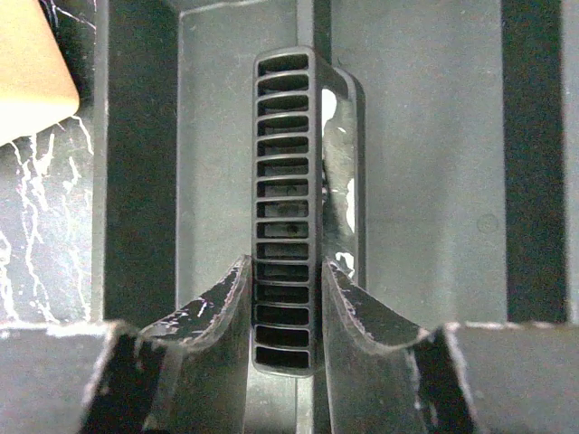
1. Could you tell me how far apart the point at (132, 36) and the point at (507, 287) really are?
Around 25.3 cm.
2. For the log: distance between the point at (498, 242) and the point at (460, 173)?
About 4.6 cm.
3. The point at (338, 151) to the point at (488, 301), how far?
approx 12.8 cm
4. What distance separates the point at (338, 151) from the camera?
About 17.9 cm from the camera.
